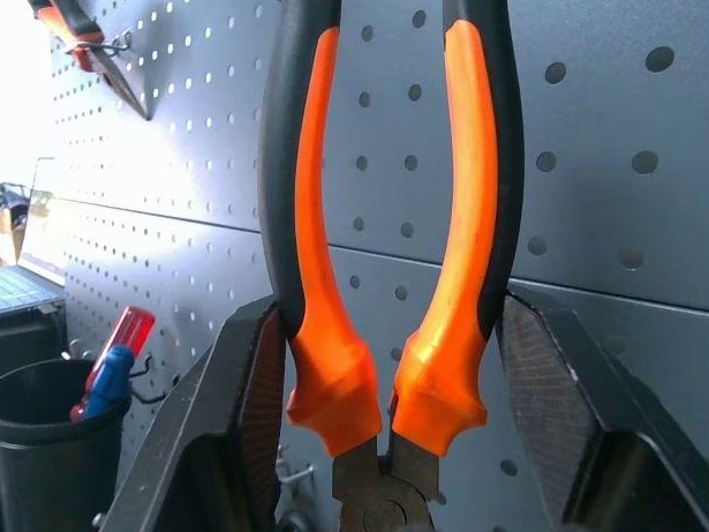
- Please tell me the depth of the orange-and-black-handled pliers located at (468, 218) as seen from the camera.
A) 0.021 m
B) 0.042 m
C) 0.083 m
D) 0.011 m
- C
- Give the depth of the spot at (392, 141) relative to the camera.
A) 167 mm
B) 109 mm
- A
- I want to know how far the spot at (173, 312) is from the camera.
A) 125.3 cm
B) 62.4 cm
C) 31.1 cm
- C
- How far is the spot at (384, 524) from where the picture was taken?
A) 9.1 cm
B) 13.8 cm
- A
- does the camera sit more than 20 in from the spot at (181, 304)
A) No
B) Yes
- A
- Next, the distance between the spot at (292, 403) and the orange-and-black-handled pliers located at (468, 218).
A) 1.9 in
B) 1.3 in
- A
